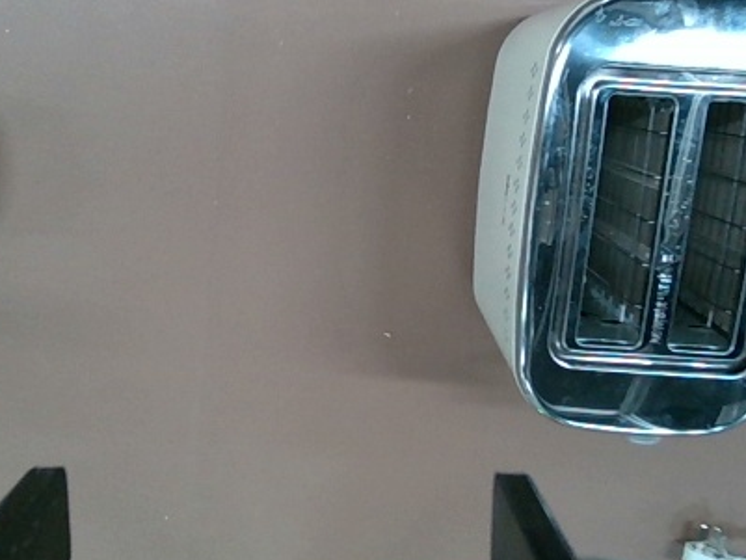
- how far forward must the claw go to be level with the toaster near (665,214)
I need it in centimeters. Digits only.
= 23.1
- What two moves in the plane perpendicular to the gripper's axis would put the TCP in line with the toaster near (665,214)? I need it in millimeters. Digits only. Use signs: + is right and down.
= 193, -39
